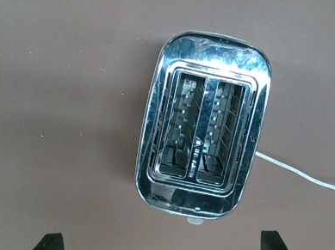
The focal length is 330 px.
Q: Tell me how to nudge the arm so it's aiming right at the toaster at (203, 123). (Unit: centimeters) Return JSON. Use signs: + is right and down.
A: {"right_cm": 3.8, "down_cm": -1.8}
Q: How far does the arm still need to advance before the fingertips are even with the toaster at (203, 123)? (Unit: centimeters) Return JSON.
A: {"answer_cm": 27.4}
